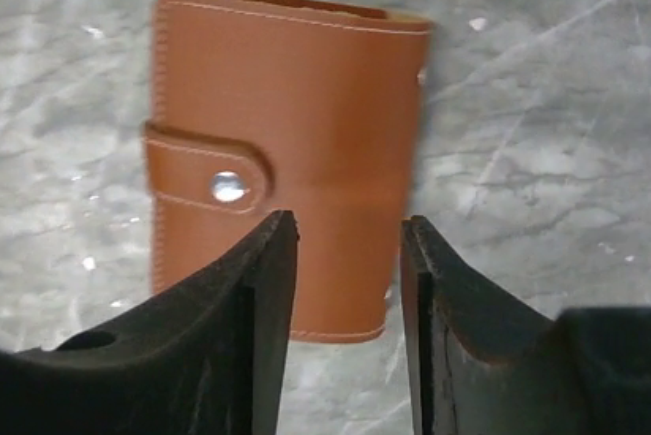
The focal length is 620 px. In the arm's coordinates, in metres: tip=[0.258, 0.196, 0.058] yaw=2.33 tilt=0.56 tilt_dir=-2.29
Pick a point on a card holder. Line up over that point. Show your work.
Card holder: pixel (282, 162)
Where the gripper would land: (368, 170)
Error right in the picture ≈ -0.024 m
Error up in the picture ≈ 0.004 m
Picture right, in the arm's axes = (cos(yaw), sin(yaw)) = (cos(2.33), sin(2.33)) = (-0.688, 0.725)
Picture up, in the arm's axes = (-sin(yaw), cos(yaw)) = (-0.725, -0.688)
Move = error right * picture right + error up * picture up = -0.024 * (-0.688, 0.725) + 0.004 * (-0.725, -0.688) = (0.014, -0.020) m
Goal = tip + move = (0.258, 0.196) + (0.014, -0.020) = (0.272, 0.176) m
Length of the move = sqrt(0.014^2 + (-0.020)^2) = 0.024 m
Lined up before moving (within 0.02 m)? 0.024 >= 0.02, so no
